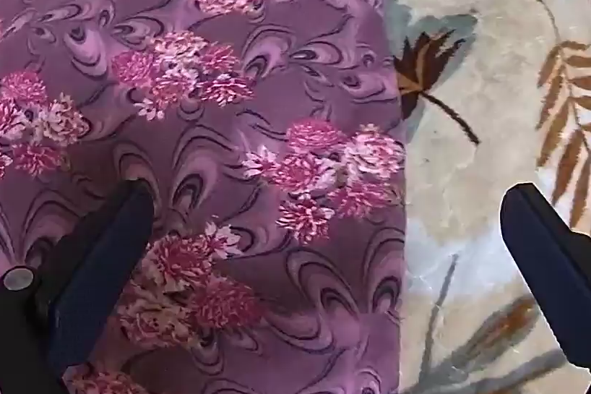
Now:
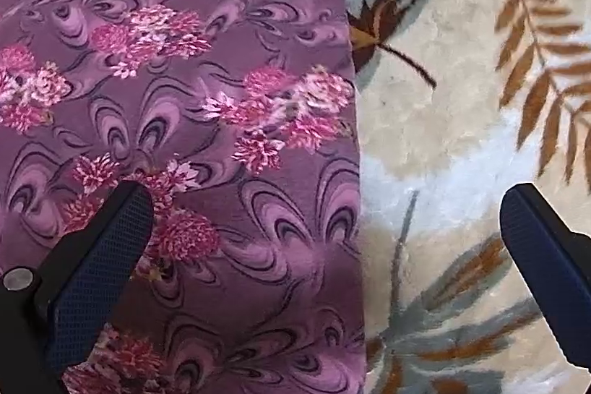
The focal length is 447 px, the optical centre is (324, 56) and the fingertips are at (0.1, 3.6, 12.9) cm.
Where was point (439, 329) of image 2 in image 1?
[463, 382]
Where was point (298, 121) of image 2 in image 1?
[348, 188]
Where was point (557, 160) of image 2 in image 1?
[584, 223]
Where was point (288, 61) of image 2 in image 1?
[334, 114]
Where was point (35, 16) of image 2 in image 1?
[46, 35]
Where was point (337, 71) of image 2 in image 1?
[388, 132]
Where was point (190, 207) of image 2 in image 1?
[232, 275]
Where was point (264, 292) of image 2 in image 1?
[308, 360]
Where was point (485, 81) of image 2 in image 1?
[526, 142]
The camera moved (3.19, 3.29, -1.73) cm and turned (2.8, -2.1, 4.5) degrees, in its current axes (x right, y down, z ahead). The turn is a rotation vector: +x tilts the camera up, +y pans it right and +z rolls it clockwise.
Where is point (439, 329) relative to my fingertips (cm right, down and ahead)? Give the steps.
Same point in image 1: (463, 382)
Lens distortion: too large to triangulate
Depth by eye ~ 16.3 cm
Right of the camera ~ 5.0 cm
Down from the camera ~ 11.8 cm
Offset = (right, down, depth) - fingertips = (5.0, 11.8, 16.3) - (0.1, 3.6, 12.9) = (4.9, 8.2, 3.4) cm
Between the fingers? no
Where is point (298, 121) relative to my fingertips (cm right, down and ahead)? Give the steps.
Same point in image 1: (348, 188)
Lens distortion: small
Without the rotation = (348, 188) rotated by (-2.8, 2.1, -4.5) degrees = (376, 210)
Disparity in y = 210 - 121 = 89 px
Pixels from centre = 210 - 56 = 154 px
Depth = (focal length * move down - pixels from centre * move ahead) / disparity = (447 * 3.29 - 154 * (-1.73)) / 89 = (1470.63 - (-266.42)) / 89 = 1737.05 / 89 = 19.5 cm
Right of the camera = (x - centre x) * depth / focal length = (298 - 324) * 19.5 / 447 = -1.1 cm
Down from the camera = (y - centre y) * depth / focal length = (121 - 56) * 19.5 / 447 = 2.8 cm
Offset = (right, down, depth) - fingertips = (-1.1, 2.8, 19.5) - (0.1, 3.6, 12.9) = (-1.2, -0.8, 6.6) cm
Between the fingers? no
